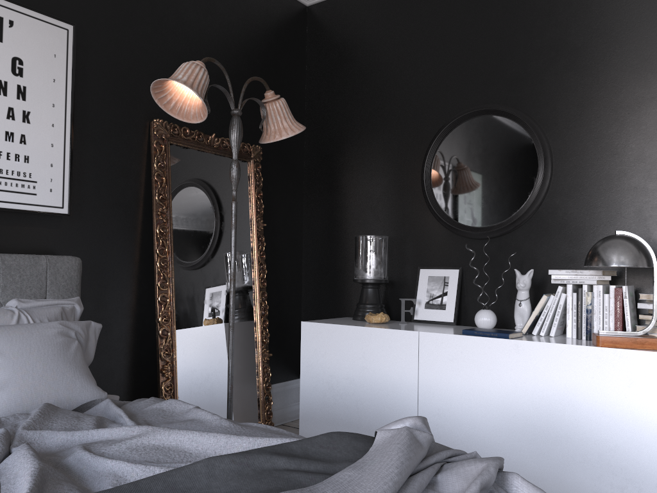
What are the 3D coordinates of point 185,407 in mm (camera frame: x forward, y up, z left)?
(2244, -589, 563)

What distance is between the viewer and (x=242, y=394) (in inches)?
159

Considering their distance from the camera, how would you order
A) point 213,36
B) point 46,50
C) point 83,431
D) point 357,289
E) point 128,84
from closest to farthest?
point 83,431 → point 46,50 → point 128,84 → point 213,36 → point 357,289

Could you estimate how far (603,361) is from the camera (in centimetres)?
284

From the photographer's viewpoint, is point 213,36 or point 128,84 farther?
point 213,36

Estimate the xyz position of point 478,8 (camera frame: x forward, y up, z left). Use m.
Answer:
(3.98, 1.74, -1.05)

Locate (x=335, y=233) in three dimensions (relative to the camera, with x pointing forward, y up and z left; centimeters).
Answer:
(466, 20, -6)

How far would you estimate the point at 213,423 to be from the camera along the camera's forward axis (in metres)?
1.99

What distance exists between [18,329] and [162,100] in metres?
1.39

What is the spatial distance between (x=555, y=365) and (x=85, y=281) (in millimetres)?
2640

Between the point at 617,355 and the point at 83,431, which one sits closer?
the point at 83,431

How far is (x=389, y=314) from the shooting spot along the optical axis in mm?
4341

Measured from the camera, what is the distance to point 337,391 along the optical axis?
3.80m

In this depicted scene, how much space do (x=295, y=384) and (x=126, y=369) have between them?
1637 millimetres

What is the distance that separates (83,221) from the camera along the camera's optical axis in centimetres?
327

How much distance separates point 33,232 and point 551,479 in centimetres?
304

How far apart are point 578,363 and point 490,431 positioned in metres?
0.63

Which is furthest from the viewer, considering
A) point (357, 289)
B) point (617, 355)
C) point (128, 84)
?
point (357, 289)

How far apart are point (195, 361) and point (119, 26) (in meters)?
2.14

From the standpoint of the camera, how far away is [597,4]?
138 inches

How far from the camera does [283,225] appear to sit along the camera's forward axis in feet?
15.3

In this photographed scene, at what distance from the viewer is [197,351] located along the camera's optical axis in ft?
12.3

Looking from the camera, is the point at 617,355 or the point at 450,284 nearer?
the point at 617,355
